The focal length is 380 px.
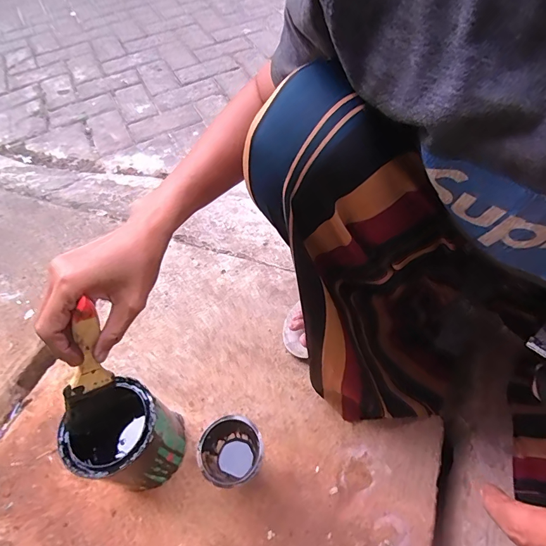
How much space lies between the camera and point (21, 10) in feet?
4.839

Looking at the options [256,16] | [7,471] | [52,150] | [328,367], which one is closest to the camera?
[328,367]

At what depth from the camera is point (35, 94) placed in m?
1.156

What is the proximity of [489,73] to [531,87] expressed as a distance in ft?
0.061

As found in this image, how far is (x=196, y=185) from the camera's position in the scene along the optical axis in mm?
354

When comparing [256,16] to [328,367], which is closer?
[328,367]

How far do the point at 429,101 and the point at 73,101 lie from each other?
1.219 metres

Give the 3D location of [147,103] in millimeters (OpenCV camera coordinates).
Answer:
(-368, -496, 1107)

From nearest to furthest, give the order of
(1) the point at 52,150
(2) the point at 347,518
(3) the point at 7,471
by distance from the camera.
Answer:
(2) the point at 347,518, (3) the point at 7,471, (1) the point at 52,150

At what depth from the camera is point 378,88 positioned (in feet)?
0.678

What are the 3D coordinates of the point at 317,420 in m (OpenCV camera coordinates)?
(0.059, 0.196, 0.503)

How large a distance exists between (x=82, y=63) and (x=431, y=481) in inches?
58.29

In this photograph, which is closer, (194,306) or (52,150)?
(194,306)

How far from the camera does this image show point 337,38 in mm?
205

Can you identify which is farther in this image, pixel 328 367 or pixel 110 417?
pixel 110 417

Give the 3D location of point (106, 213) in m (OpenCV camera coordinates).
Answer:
(-0.333, -0.120, 0.757)

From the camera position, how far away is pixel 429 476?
0.456 metres

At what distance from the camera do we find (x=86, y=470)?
1.238 ft

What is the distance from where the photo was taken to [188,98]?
1.111 m

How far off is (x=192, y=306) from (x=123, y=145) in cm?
61.8

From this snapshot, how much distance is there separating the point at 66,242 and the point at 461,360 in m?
0.685

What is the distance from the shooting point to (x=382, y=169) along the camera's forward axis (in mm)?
237

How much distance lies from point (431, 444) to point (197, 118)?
0.970 meters
